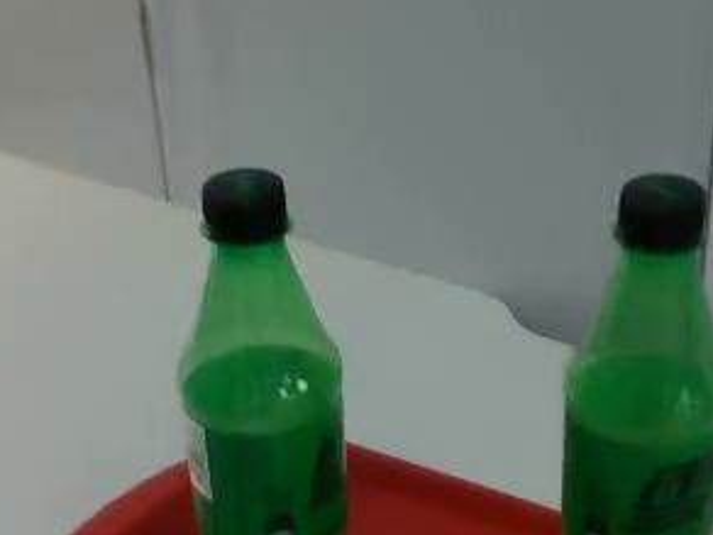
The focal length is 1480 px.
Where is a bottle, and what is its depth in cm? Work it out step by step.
Location: (262, 362)
Endpoints: (190, 447), (343, 439)
Span in the image = √((343 - 190)² + (447 - 439)²) = 153 px
Real span ≈ 5.7 cm
Distance = focal length × real span / span in the image = 1480 × 5.7 / 153 = 55.1 cm
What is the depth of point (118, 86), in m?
1.01
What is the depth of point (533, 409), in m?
0.82
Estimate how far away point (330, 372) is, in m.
0.54
